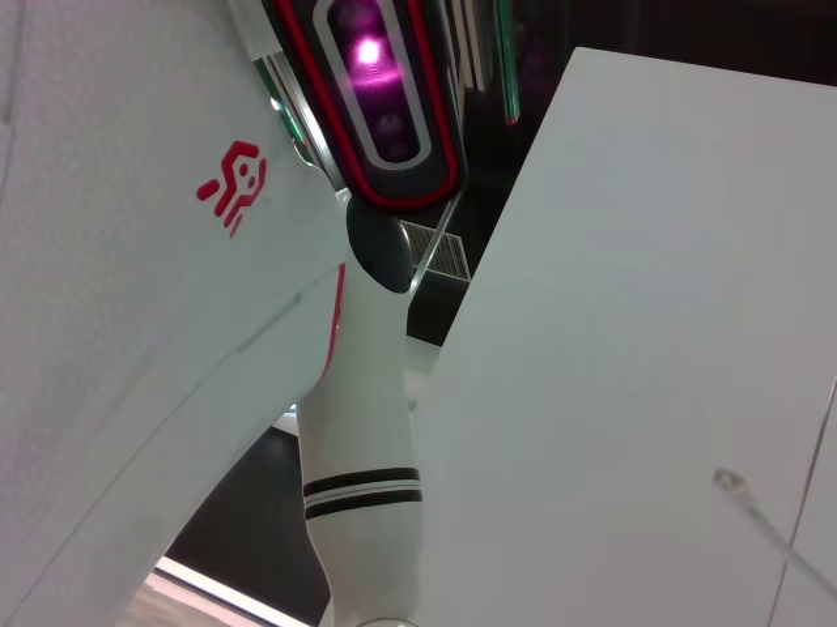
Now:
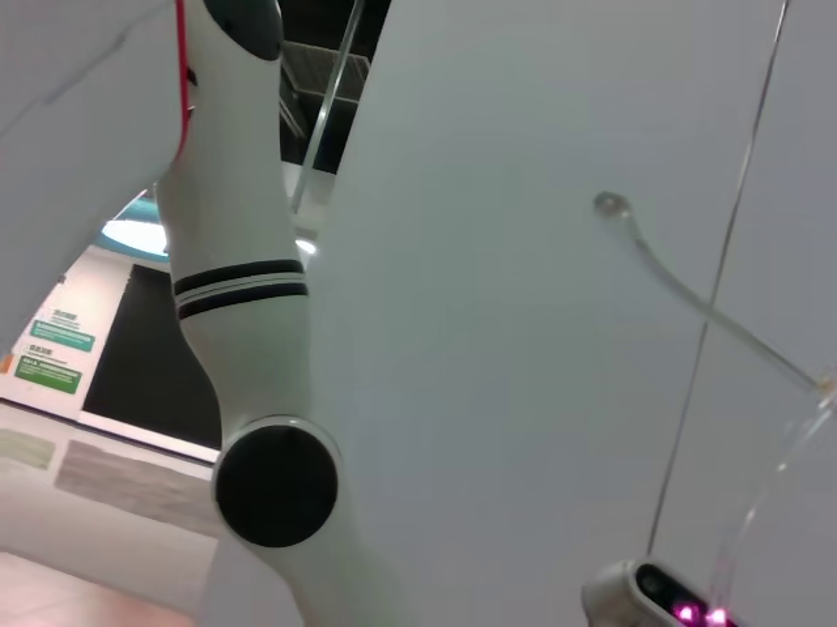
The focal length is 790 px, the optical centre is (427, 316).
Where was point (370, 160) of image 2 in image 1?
[470, 354]
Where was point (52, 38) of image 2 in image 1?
[256, 302]
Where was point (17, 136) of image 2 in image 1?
[219, 377]
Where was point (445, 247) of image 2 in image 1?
[536, 442]
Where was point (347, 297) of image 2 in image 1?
[439, 483]
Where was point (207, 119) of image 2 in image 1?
[350, 344]
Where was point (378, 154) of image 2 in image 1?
[477, 350]
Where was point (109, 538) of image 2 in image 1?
out of view
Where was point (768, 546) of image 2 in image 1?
out of view
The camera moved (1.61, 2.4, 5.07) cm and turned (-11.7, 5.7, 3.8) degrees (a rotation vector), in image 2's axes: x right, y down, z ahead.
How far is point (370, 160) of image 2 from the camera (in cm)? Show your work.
Match in image 1: (470, 354)
Lens distortion: small
Corrected for the turn = (470, 354) rotated by (11.7, -5.7, -3.8) degrees = (388, 191)
Disparity in y = 191 - 160 = 31 px
Pixels from centre = 191 - 316 = -125 px
Depth = (focal length * move down - pixels from centre * move ahead) / disparity = (790 * 2.4 - (-125) * 5.07) / 31 = (1896 - (-633.75)) / 31 = 2529.75 / 31 = 81.6 cm
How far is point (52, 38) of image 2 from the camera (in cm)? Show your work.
Match in image 1: (256, 302)
Lens distortion: small
Corrected for the turn = (256, 302) rotated by (11.7, -5.7, -3.8) degrees = (160, 150)
Disparity in y = 150 - 38 = 112 px
Pixels from centre = 150 - 316 = -166 px
Depth = (focal length * move down - pixels from centre * move ahead) / disparity = (790 * 2.4 - (-166) * 5.07) / 112 = (1896 - (-841.62)) / 112 = 2737.62 / 112 = 24.4 cm
